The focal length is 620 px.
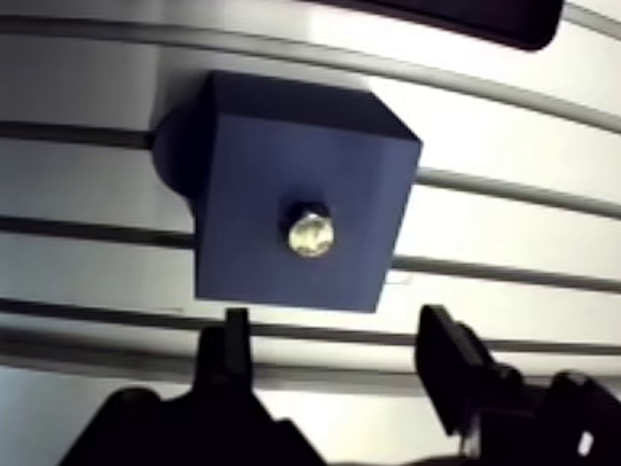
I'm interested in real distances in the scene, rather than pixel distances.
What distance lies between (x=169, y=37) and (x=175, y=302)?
13.5 centimetres

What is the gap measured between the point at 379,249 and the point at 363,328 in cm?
11.6

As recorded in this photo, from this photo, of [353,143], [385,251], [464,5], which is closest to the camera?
[353,143]

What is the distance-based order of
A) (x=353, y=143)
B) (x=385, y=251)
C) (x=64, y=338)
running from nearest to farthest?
(x=353, y=143) → (x=385, y=251) → (x=64, y=338)

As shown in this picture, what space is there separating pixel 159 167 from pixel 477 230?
16.8 centimetres

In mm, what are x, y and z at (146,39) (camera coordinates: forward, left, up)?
(255, 70, 86)

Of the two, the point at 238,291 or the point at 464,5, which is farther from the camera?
the point at 464,5

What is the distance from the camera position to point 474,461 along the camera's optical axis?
10.7 centimetres

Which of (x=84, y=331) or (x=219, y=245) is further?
(x=84, y=331)

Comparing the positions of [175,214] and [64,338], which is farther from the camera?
[64,338]

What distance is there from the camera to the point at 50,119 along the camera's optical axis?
10.12 inches

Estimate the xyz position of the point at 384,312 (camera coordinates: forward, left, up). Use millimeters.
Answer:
(338, -41, -43)

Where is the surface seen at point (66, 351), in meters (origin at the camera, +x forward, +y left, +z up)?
(0.317, 0.134, -0.065)

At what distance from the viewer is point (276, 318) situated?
32.9 cm

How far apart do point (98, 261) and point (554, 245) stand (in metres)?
0.250

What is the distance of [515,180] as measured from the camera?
1.025 ft

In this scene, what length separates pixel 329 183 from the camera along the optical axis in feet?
0.717

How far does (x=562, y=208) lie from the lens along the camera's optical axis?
1.079 ft

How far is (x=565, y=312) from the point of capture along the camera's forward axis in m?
0.363

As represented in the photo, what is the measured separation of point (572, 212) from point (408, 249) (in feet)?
0.330

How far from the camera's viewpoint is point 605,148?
0.313 meters

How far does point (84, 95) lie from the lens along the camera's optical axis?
255 millimetres

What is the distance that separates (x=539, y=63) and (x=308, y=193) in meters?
0.150
